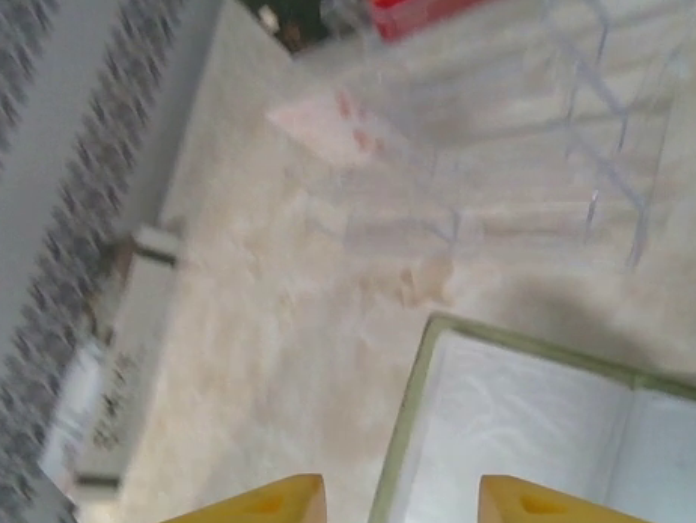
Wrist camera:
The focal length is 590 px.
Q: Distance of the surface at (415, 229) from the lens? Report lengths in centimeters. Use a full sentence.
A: The estimated depth of the surface at (415, 229) from the camera is 32 centimetres.
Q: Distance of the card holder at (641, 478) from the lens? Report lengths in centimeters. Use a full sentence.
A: The estimated depth of the card holder at (641, 478) from the camera is 17 centimetres.
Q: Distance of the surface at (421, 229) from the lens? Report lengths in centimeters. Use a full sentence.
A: The estimated depth of the surface at (421, 229) from the camera is 31 centimetres.
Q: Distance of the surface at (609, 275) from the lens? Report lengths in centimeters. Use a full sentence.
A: The estimated depth of the surface at (609, 275) from the camera is 21 centimetres.
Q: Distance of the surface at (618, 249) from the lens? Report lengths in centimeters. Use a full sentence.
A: The estimated depth of the surface at (618, 249) from the camera is 21 centimetres.
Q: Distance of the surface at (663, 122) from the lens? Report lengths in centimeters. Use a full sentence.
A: The estimated depth of the surface at (663, 122) from the camera is 21 centimetres.
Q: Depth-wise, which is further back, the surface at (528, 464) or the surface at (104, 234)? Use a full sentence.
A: Of the surface at (528, 464) and the surface at (104, 234), the one sitting further away is the surface at (104, 234).
